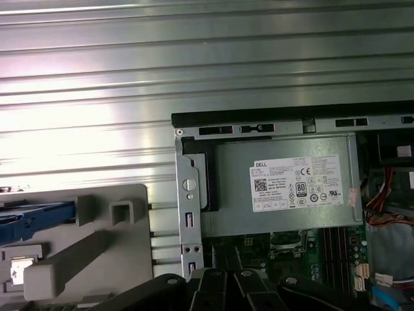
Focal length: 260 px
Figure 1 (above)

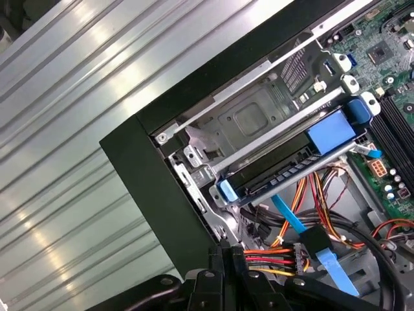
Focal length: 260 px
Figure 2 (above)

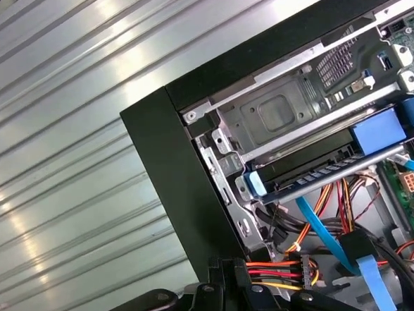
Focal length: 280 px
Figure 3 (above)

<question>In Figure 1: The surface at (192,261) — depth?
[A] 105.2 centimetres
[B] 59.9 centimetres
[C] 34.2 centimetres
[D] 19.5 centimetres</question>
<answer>D</answer>
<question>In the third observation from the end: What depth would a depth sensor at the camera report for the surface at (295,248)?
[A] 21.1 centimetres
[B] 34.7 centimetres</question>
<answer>B</answer>
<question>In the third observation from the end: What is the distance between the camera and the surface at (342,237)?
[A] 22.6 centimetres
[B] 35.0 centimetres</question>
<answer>B</answer>
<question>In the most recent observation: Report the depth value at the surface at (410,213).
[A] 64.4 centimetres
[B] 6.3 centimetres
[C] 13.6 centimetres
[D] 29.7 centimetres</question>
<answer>D</answer>
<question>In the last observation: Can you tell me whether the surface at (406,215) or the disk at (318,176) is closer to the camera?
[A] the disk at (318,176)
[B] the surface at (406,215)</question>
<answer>A</answer>
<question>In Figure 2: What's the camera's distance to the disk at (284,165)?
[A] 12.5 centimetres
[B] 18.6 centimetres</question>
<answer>B</answer>
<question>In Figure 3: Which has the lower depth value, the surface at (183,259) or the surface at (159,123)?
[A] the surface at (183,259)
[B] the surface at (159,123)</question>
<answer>B</answer>
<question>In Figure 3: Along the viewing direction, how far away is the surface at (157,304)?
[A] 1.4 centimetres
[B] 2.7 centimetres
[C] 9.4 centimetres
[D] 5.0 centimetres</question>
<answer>C</answer>
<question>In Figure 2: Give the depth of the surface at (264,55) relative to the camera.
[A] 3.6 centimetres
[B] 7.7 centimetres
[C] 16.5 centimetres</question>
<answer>C</answer>
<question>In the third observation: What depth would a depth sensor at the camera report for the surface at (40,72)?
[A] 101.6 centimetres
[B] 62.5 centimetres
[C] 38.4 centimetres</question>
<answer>C</answer>
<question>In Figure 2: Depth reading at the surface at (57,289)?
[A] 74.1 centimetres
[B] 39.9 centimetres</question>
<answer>B</answer>
